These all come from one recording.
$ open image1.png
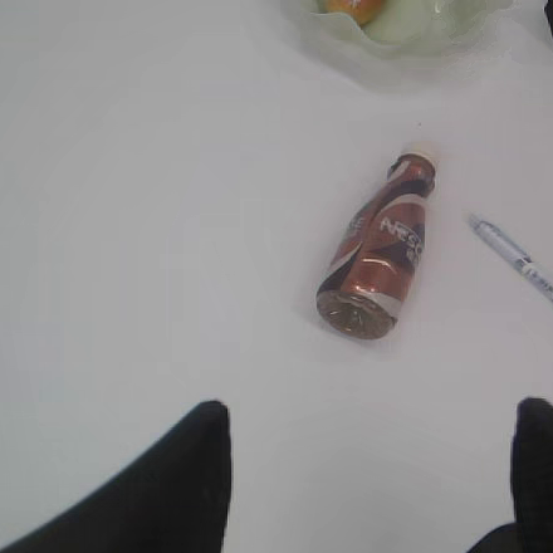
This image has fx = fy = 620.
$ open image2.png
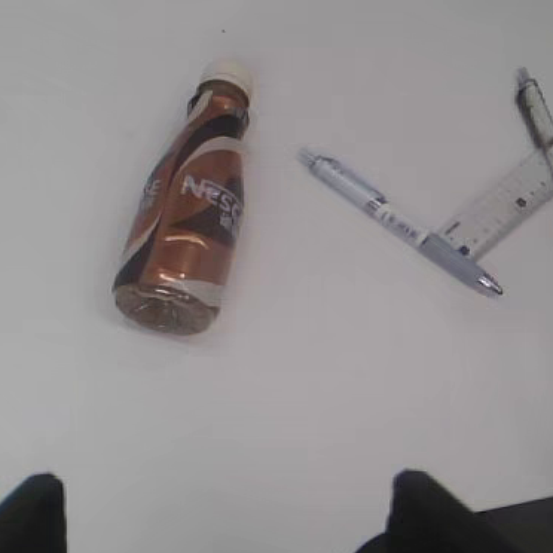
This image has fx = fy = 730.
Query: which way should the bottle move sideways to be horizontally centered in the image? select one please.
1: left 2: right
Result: 2: right
